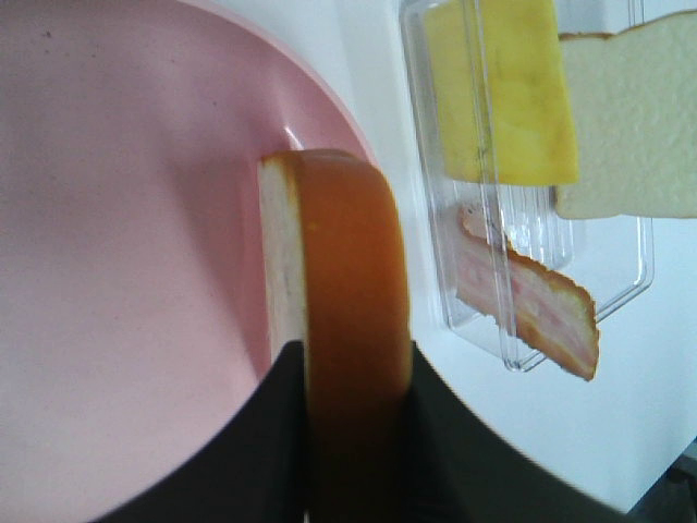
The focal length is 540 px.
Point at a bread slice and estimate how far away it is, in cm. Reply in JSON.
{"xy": [633, 82], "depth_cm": 28.1}
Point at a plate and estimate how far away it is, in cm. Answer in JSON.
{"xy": [144, 108], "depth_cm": 19.1}
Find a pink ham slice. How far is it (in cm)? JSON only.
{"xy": [555, 309], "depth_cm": 22.8}
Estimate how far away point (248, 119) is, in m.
0.21
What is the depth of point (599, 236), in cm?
36.9
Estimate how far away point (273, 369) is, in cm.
10.2
